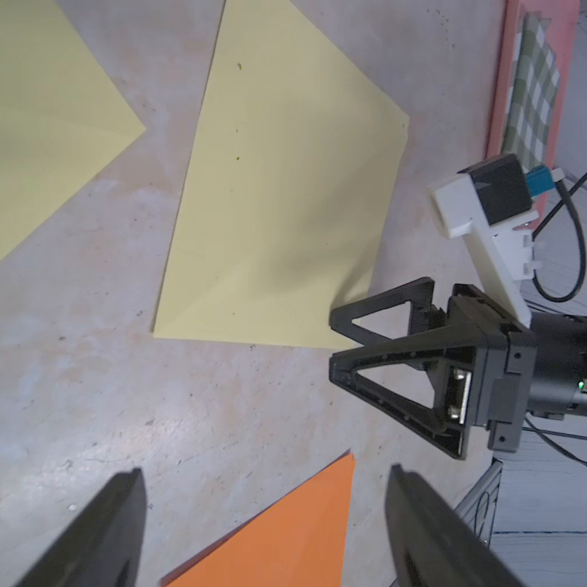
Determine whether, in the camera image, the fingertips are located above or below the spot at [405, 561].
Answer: Above.
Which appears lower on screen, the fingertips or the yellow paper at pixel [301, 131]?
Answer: The fingertips.
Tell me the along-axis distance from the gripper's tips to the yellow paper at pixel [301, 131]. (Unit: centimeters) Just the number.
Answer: 19.4
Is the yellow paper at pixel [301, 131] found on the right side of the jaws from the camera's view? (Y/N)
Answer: Y.
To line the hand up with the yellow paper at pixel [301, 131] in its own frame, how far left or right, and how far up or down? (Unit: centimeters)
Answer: 3.1 to the right and 4.7 up
